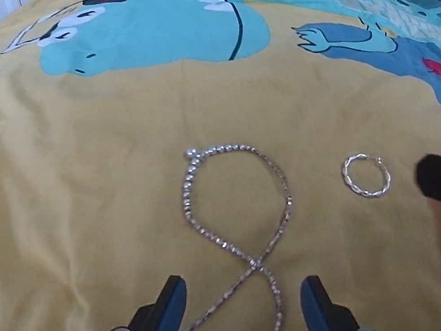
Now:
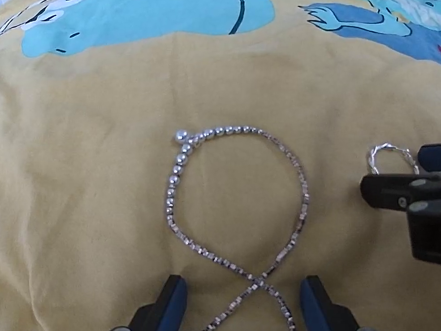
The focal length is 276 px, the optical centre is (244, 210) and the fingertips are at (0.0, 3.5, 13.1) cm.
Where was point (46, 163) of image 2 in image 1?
[80, 172]
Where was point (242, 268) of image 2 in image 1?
[243, 252]
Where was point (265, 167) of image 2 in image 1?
[258, 176]
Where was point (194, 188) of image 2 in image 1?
[204, 191]
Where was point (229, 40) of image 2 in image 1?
[229, 66]
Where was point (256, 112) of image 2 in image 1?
[252, 132]
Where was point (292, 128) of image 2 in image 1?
[281, 144]
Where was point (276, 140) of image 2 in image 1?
[265, 156]
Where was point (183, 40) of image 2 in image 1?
[189, 66]
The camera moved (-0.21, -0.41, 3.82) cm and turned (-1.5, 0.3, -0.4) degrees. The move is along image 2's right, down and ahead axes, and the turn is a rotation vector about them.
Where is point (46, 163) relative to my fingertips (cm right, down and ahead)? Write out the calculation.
Same point in image 1: (80, 172)
Lens distortion: too large to triangulate
Estimated depth ≈ 12.6 cm
Right of the camera ≈ -11.3 cm
Down from the camera ≈ -2.7 cm
Offset = (right, down, depth) - fingertips = (-11.3, -2.7, 12.6) - (0.0, 3.5, 13.1) = (-11.3, -6.2, -0.5) cm
Would the fingertips close on that exact spot? no
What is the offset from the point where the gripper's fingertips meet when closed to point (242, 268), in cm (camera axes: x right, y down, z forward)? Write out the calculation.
Same point in image 1: (243, 252)
Lens distortion: small
With the camera's turn undone = (243, 252) rotated by (1.5, -0.3, 0.4) degrees = (241, 245)
Parallax in y = 245 - 268 = -23 px
Pixels from centre = 245 - 210 = 35 px
Depth = (focal length * move down - pixels from centre * move ahead) / parallax = (276 * (-0.41) - 35 * 3.82) / (-23) = (-113.16 - 133.7) / (-23) = -246.86 / (-23) = 10.7 cm
Right of the camera = (x - centre x) * depth / focal length = (242 - 244) * 10.7 / 276 = -0.1 cm
Down from the camera = (y - centre y) * depth / focal length = (268 - 210) * 10.7 / 276 = 2.2 cm
Offset = (right, down, depth) - fingertips = (-0.1, 2.2, 10.7) - (0.0, 3.5, 13.1) = (-0.1, -1.3, -2.4) cm
Would the fingertips close on that exact spot? maybe
